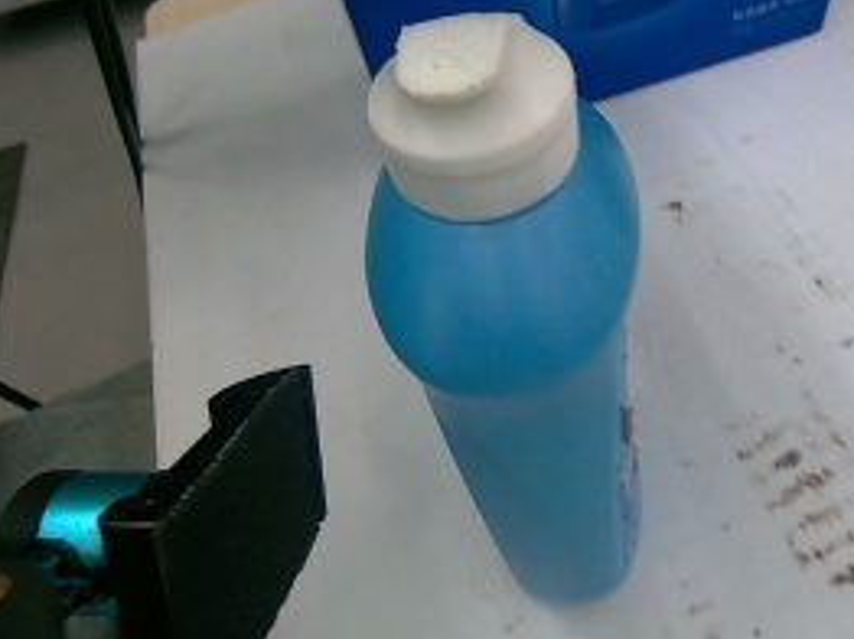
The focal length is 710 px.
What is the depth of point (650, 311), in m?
0.308
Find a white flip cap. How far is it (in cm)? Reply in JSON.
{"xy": [474, 102], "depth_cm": 9.9}
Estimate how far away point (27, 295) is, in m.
1.255
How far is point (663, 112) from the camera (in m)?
0.373
